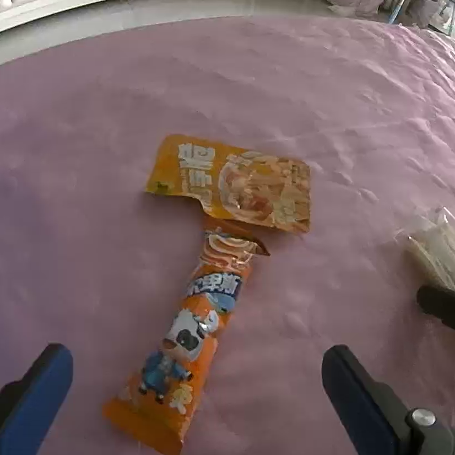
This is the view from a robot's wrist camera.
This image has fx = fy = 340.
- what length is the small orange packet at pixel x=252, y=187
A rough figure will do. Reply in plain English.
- From one end to the other, the small orange packet at pixel x=252, y=187 is roughly 9 centimeters.
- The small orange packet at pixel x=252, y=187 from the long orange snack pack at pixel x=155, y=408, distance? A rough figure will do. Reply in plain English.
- The distance from the small orange packet at pixel x=252, y=187 to the long orange snack pack at pixel x=155, y=408 is 13 centimeters.
